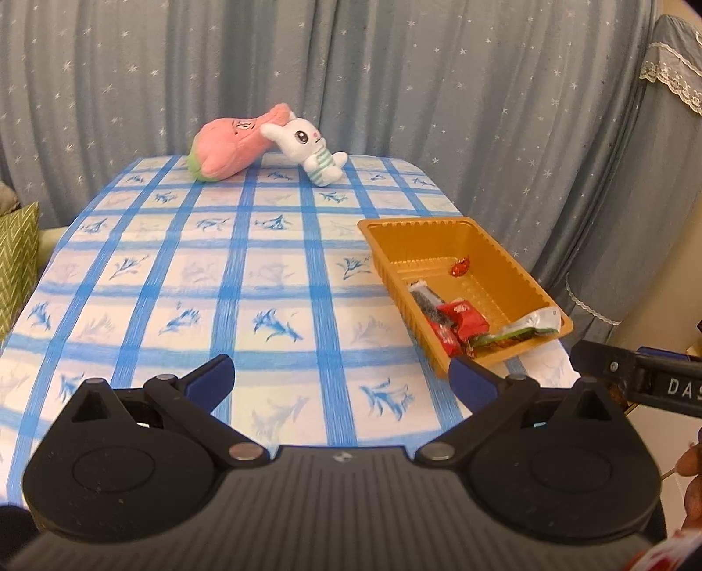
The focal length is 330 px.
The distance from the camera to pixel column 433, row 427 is 0.295 meters.
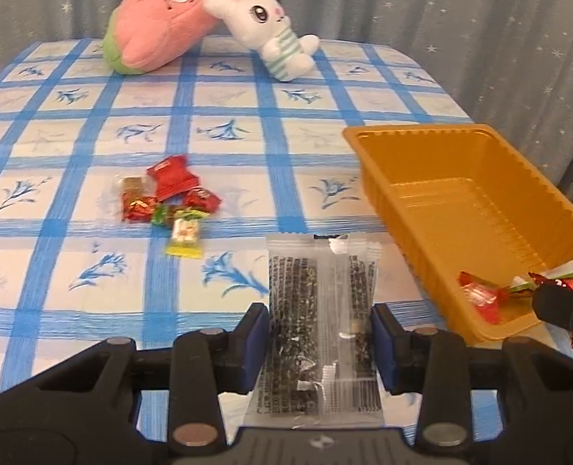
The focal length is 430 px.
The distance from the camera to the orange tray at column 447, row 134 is 0.460 meters.
